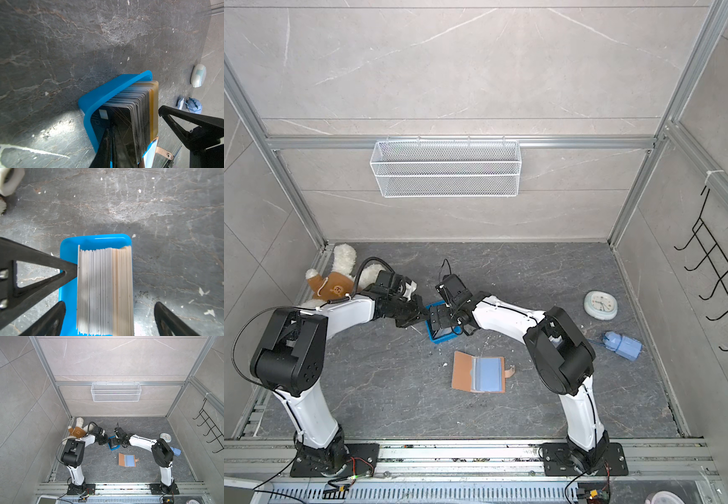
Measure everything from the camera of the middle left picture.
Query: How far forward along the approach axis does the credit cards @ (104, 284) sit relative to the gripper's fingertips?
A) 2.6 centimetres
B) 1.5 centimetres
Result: B
